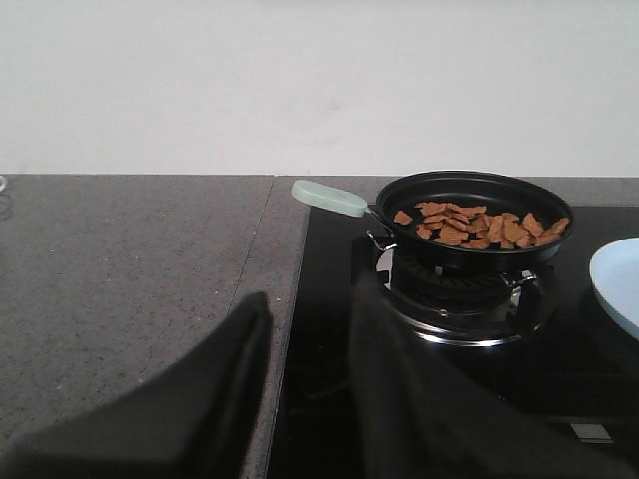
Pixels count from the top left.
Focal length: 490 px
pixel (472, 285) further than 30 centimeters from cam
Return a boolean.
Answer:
True
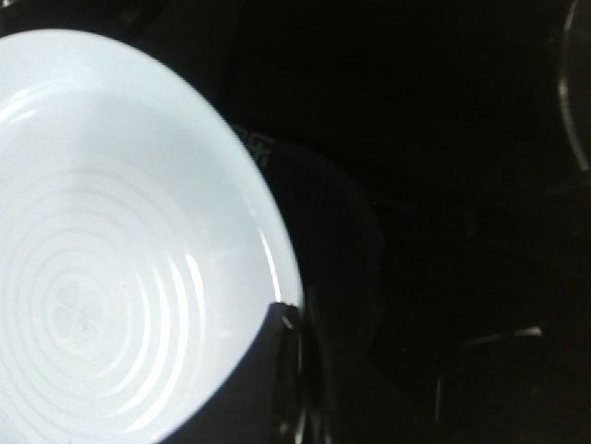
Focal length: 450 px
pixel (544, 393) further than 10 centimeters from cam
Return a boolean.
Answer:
True
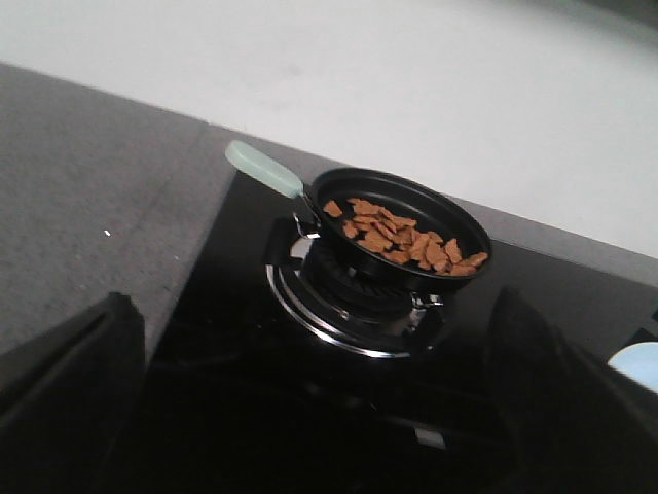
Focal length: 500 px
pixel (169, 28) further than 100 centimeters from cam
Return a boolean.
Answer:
False
